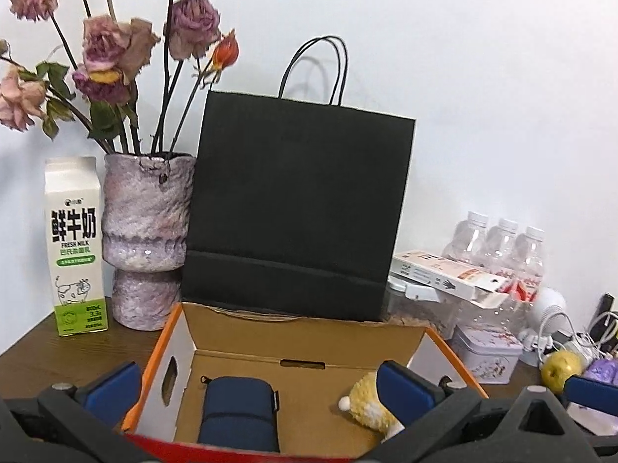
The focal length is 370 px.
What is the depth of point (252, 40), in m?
0.458
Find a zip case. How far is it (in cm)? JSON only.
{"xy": [240, 410], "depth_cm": 32.2}
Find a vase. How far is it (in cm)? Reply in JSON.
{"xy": [145, 240], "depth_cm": 43.8}
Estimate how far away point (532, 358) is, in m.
0.498
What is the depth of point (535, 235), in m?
0.474
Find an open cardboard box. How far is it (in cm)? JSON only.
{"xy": [301, 338], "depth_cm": 45.1}
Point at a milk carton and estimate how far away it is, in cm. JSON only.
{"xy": [76, 251], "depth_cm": 42.1}
